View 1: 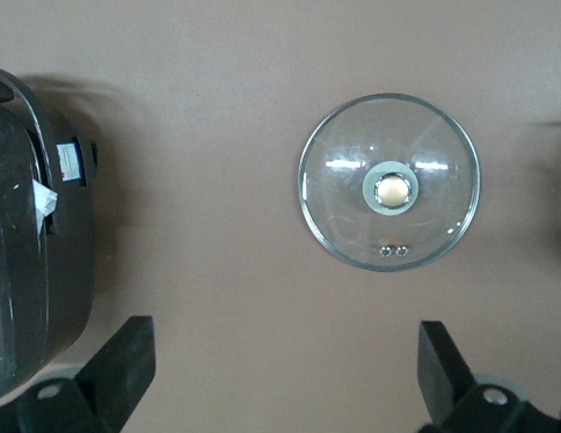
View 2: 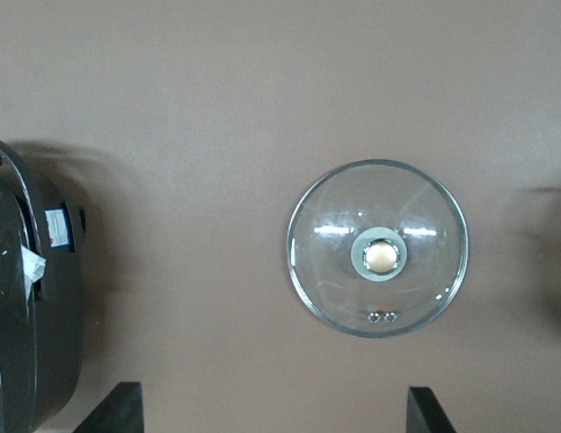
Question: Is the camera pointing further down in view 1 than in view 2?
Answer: yes

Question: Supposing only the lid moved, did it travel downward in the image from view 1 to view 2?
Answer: yes

